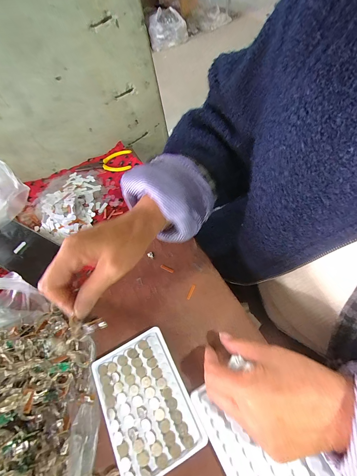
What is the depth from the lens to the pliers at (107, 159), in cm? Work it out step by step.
Opposite edges: (77, 168), (131, 153)
Real size parallel to the image plane ≈ 12.2 cm
Apparent size = √((131 - 77)² + (168 - 153)²) = 56 px
Focal length ≈ 220 px
Distance from the camera = focal length × real size / apparent size = 220 × 12.2 / 56 = 47.9 cm
